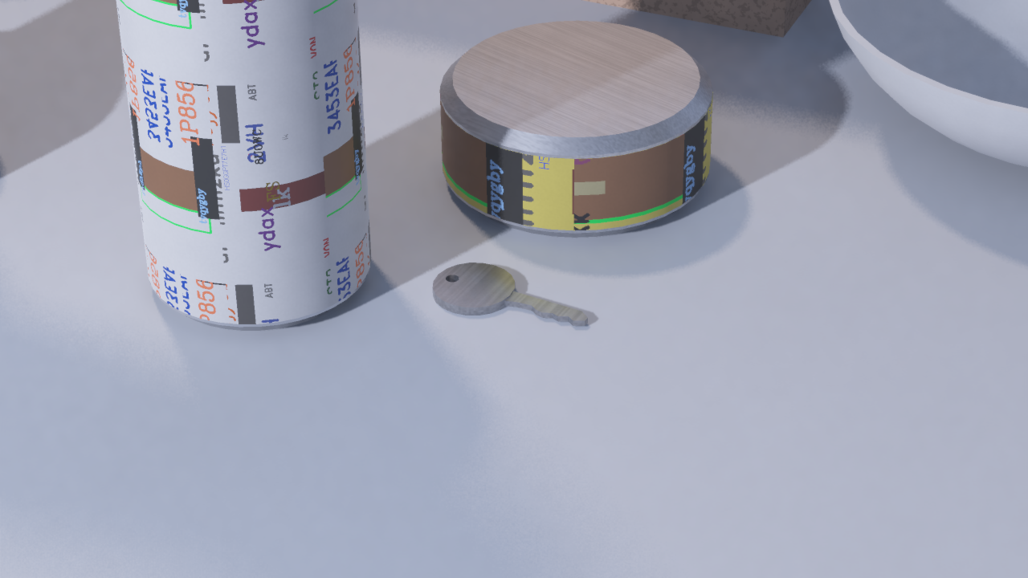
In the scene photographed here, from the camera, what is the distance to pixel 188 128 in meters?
0.633

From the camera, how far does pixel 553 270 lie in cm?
69.7

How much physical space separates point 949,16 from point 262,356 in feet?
0.944

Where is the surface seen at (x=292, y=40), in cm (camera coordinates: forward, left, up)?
(62.2, 5.9, 6.6)

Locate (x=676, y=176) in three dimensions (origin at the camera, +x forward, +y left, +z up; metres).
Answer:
(0.710, -0.049, 0.034)

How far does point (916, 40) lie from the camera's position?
2.598ft

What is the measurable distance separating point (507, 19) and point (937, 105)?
18.9 centimetres

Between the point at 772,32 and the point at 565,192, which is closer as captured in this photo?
the point at 565,192

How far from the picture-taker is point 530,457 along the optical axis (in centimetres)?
62.0

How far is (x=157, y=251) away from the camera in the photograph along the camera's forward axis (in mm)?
668

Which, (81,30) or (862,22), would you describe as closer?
(862,22)

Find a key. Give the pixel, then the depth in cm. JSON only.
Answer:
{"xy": [492, 294], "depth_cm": 68.1}

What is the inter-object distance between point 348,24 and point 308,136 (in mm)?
32

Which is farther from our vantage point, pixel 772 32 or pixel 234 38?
pixel 772 32

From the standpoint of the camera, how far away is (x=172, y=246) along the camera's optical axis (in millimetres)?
660

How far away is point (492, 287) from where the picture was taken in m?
0.684

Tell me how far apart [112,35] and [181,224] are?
7.75 inches

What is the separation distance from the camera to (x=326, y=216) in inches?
25.86
